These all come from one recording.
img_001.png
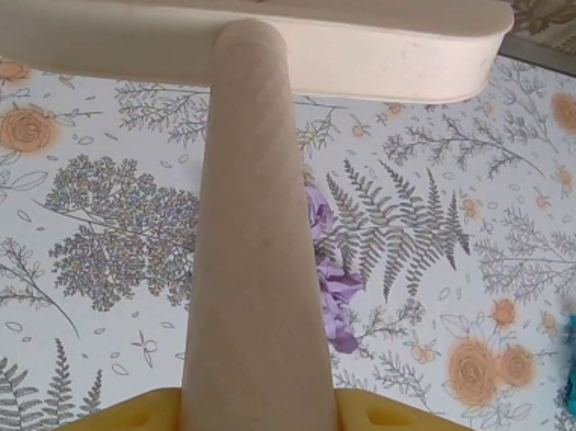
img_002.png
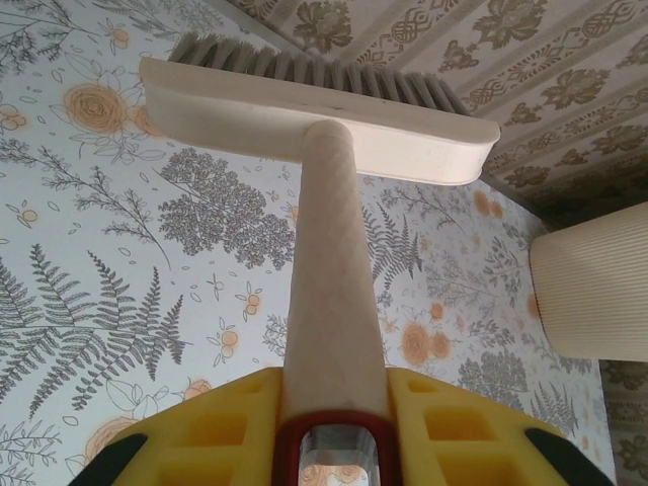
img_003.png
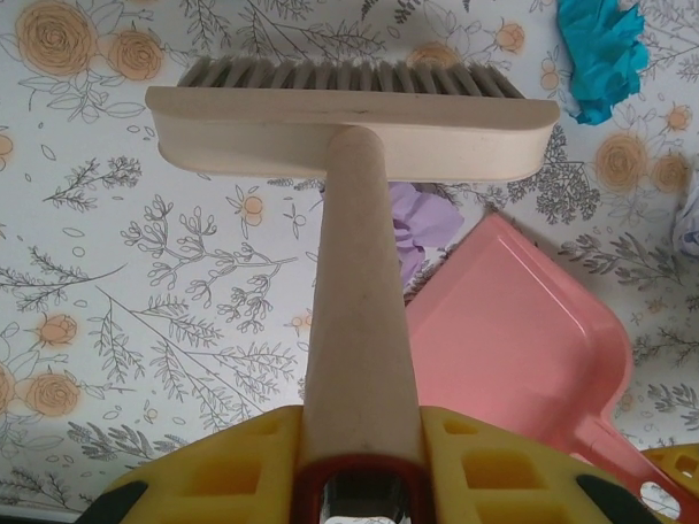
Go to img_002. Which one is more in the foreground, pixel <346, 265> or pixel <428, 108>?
Looks like pixel <346, 265>.
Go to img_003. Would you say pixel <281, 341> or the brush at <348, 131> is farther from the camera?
The farther one is pixel <281, 341>.
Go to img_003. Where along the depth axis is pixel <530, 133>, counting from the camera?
Maybe 15.9 cm.
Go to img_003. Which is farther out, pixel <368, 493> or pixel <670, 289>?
Pixel <670, 289>, by depth.
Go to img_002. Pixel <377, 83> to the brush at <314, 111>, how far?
About 4.9 cm apart.
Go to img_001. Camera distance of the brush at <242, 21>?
Maybe 15.0 cm.
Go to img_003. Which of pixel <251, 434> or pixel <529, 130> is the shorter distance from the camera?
That's pixel <251, 434>.
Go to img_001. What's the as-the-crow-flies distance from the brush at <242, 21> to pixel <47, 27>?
Around 5.1 cm.
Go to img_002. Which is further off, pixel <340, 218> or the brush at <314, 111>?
Probably the brush at <314, 111>.
